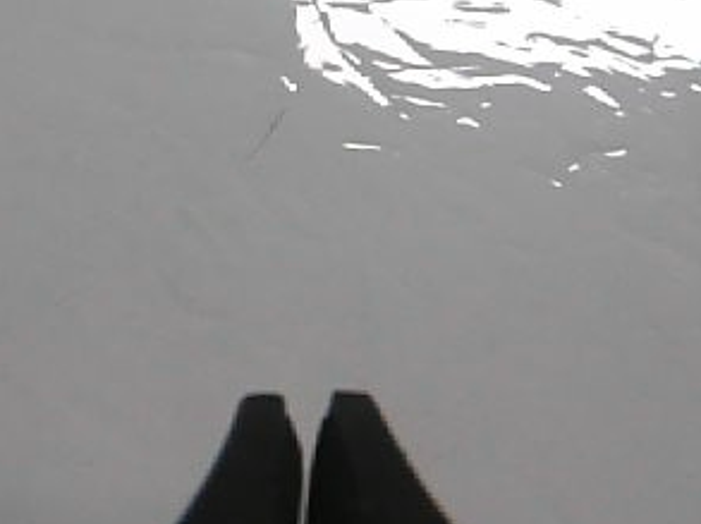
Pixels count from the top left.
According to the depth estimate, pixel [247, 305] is 0.271 m from the camera.
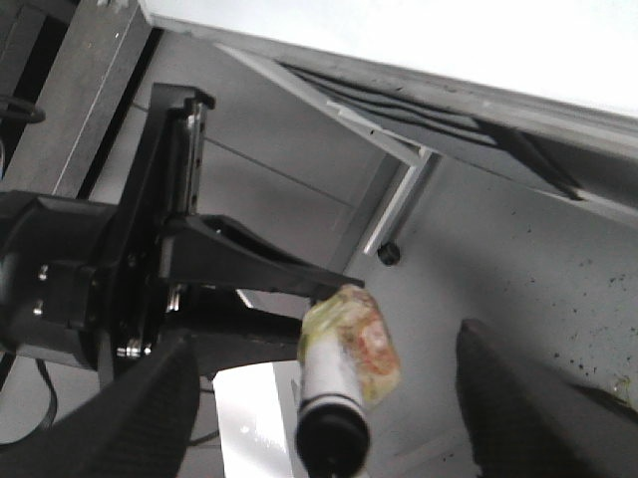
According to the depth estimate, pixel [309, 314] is 0.168 m from the camera.
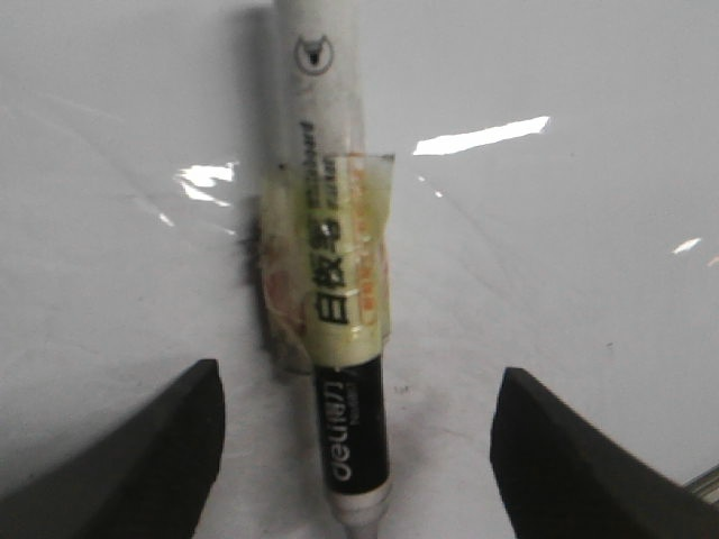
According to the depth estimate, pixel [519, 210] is 0.143 m from the camera.
